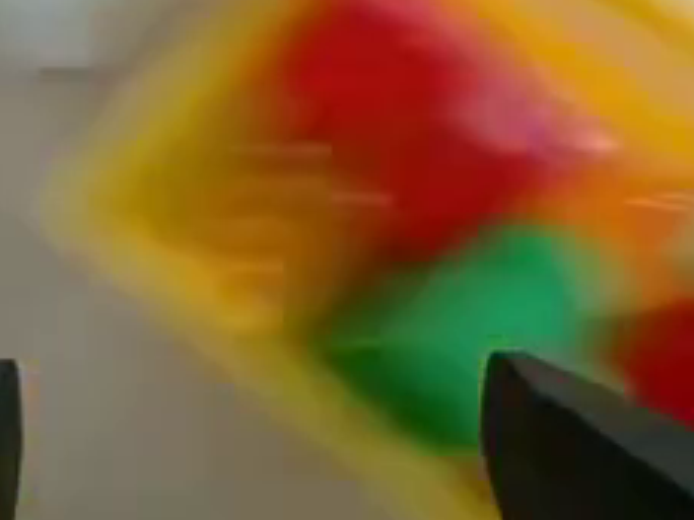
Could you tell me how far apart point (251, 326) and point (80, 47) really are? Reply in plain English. The distance separating point (251, 326) and point (80, 47) is roughly 9.5 cm.
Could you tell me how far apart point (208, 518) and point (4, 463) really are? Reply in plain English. The distance separating point (208, 518) and point (4, 463) is roughly 13.8 cm.
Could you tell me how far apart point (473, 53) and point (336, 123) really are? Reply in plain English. The distance separating point (473, 53) and point (336, 123) is roughly 2.9 cm.
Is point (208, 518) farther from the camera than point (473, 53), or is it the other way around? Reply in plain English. For point (208, 518) versus point (473, 53), the deeper object is point (208, 518).
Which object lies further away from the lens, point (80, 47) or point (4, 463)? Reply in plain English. Between point (80, 47) and point (4, 463), the more distant from the lens is point (80, 47).
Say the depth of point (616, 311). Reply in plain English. The range from the camera to point (616, 311) is 19.6 cm.
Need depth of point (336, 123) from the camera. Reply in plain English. From where the picture was taken, point (336, 123) is about 19.6 cm away.
